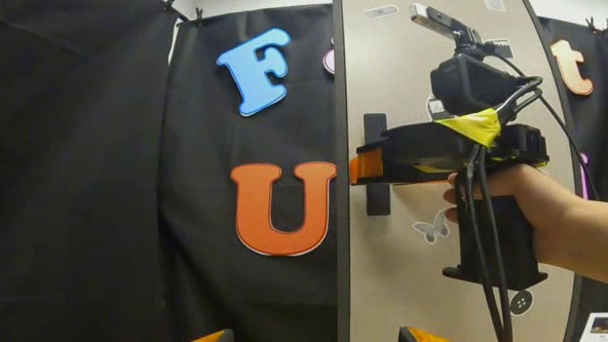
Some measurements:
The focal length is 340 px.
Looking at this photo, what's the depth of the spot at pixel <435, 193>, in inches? Maybe 16.5in.
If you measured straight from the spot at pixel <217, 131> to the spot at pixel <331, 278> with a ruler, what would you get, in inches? Just about 24.6in.
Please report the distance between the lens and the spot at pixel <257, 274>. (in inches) The spot at pixel <257, 274> sits about 35.3in away.
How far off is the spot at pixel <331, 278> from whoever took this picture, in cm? Estimated at 84.3cm.
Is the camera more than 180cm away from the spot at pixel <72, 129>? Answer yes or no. no
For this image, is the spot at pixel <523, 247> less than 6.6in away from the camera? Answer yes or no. no
